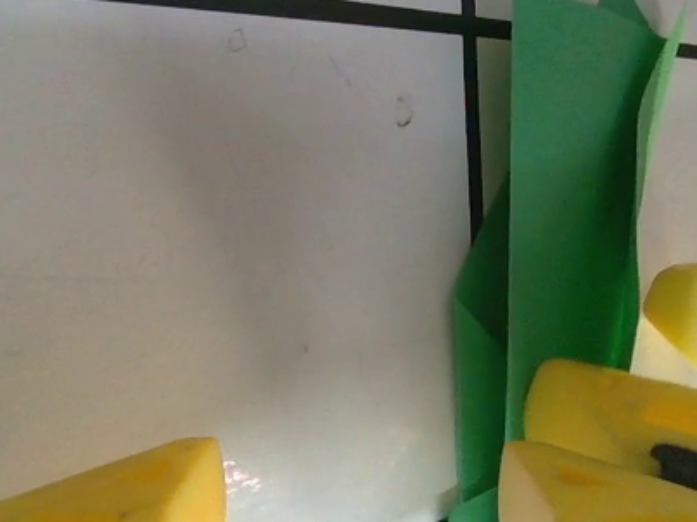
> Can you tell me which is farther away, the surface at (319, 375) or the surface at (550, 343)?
The surface at (550, 343).
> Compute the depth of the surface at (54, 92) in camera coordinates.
About 9.0 centimeters.
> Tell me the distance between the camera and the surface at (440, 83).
About 13.0 centimeters.
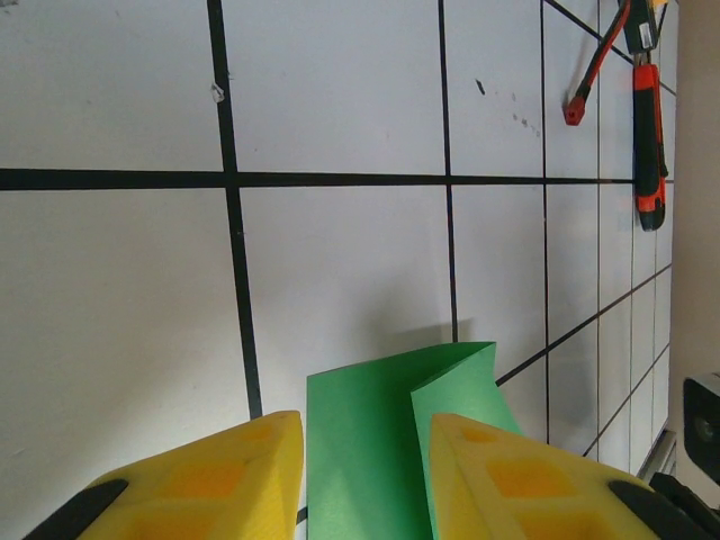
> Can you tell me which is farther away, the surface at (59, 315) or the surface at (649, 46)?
The surface at (649, 46).
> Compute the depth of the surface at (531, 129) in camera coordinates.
About 23.8 centimeters.
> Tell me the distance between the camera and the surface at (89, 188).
About 9.0 centimeters.
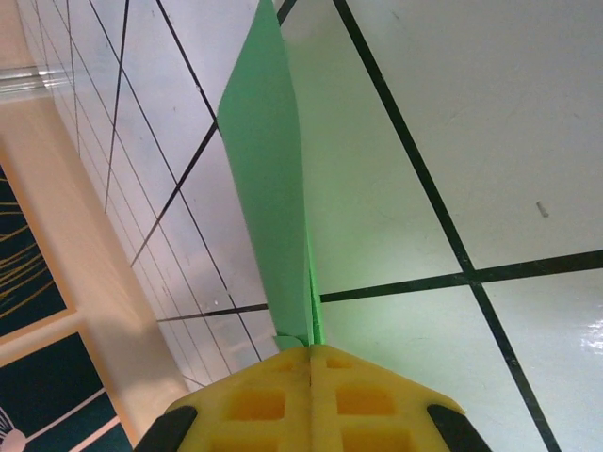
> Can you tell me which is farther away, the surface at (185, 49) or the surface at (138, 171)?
The surface at (138, 171).
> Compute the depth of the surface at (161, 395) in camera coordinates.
About 64.9 centimeters.
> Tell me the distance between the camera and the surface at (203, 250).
About 28.1 centimeters.
